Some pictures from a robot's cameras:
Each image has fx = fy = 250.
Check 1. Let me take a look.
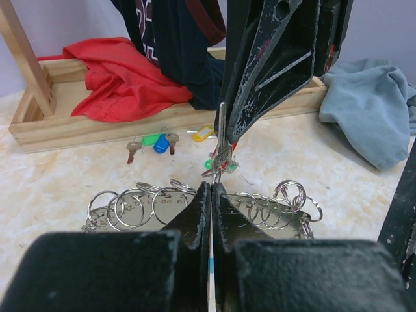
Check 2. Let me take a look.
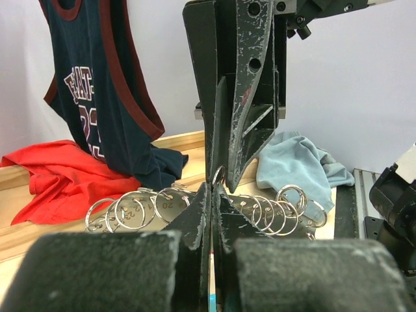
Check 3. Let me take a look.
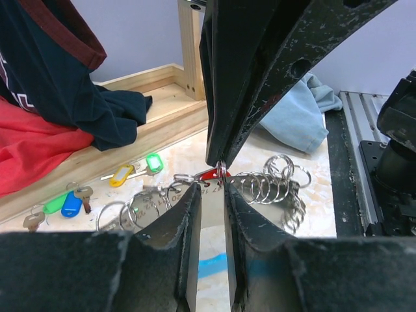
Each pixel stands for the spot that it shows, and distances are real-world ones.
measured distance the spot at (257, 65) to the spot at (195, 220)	0.067m
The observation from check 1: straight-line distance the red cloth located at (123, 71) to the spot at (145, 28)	0.083m
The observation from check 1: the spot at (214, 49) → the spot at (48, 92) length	0.374m
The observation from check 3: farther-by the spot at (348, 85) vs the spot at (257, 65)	0.493m
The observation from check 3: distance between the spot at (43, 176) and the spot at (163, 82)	0.383m
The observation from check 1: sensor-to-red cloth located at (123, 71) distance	0.445m
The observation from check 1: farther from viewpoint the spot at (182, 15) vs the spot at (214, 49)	the spot at (214, 49)
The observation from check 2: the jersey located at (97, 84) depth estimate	0.357m
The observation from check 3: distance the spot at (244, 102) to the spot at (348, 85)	0.586m
